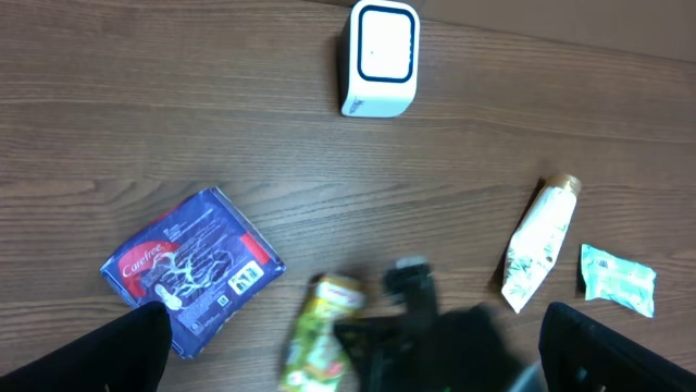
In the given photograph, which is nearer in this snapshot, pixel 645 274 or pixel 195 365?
pixel 195 365

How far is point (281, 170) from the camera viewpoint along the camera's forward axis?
44.3 centimetres

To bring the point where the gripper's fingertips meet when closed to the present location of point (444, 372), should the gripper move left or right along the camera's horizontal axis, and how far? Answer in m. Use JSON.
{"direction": "right", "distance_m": 0.059}

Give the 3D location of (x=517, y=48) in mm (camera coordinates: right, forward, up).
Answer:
(279, 586, 248)

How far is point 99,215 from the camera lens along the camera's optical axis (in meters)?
0.378

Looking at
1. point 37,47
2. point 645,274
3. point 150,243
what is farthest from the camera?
point 645,274

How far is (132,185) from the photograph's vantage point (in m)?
0.392

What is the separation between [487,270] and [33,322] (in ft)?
1.772

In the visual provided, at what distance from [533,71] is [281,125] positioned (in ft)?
1.434

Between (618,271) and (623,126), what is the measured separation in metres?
0.271

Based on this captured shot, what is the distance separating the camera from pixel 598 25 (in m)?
0.651

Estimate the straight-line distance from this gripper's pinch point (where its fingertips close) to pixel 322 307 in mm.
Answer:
328

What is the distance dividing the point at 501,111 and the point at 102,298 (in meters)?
0.589

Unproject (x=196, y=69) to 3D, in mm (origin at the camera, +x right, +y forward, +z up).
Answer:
(-189, 430, 156)

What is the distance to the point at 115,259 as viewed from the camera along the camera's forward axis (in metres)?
0.332

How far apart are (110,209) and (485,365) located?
0.393 meters

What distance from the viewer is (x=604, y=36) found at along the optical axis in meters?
0.651

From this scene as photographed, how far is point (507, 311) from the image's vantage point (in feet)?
1.675

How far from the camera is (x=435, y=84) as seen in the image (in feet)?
1.733

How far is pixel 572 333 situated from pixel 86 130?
471 mm

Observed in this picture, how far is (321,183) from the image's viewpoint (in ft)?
1.494

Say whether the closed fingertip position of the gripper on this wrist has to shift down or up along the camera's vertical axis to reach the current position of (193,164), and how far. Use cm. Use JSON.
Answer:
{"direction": "up", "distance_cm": 7.1}

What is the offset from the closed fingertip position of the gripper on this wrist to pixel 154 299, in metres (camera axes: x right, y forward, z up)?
(-0.184, 0.236, -0.063)

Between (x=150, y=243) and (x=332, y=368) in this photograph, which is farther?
(x=332, y=368)

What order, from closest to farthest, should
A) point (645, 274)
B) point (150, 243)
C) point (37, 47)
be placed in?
point (150, 243) < point (37, 47) < point (645, 274)

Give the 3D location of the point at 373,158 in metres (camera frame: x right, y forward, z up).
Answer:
(0.031, 0.482, 0.053)

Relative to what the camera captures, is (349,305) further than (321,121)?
No
